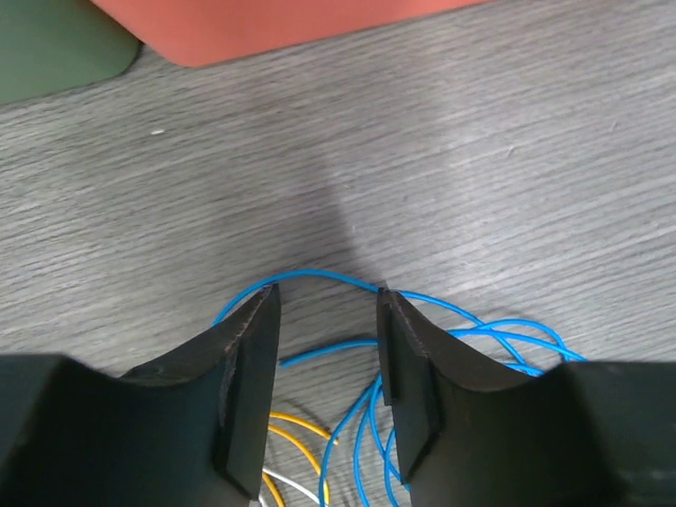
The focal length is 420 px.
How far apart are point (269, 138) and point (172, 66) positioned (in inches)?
1.61

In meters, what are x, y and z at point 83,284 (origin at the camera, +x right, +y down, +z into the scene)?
(-0.093, 0.011, 0.149)

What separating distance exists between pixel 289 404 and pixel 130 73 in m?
0.13

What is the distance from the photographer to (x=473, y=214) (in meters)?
0.15

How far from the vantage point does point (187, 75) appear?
0.14 meters

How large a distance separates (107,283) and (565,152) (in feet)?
0.57

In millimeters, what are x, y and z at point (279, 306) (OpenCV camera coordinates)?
(-21, 19, 144)

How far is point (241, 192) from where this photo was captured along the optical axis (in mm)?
147

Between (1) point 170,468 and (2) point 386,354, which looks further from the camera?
(2) point 386,354

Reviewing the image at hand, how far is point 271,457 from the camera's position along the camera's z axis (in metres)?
0.16

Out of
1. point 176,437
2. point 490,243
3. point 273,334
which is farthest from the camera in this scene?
point 490,243

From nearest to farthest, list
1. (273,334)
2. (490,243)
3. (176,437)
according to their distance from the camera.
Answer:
(176,437)
(273,334)
(490,243)

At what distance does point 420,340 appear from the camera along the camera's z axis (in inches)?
3.80

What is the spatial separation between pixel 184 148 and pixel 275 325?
0.228ft

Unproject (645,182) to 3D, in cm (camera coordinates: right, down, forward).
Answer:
(11.4, -2.6, 15.2)

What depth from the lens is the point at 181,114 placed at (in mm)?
142

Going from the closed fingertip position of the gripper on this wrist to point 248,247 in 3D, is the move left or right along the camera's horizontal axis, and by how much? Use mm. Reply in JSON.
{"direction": "left", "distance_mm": 30}

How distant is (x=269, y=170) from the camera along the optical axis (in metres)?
0.15

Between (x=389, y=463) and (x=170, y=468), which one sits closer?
(x=170, y=468)

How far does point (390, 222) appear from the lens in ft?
0.49

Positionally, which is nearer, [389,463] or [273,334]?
[273,334]

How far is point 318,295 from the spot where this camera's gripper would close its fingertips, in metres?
0.007

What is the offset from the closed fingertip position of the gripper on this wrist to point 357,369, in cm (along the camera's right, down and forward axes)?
(1.0, 2.6, 0.8)

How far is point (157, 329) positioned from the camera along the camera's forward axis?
0.15 meters

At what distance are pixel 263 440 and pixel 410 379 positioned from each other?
49 millimetres

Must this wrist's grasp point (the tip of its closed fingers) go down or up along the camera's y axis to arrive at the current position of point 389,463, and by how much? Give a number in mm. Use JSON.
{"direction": "down", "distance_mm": 64}

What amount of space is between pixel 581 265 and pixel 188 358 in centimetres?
14.3
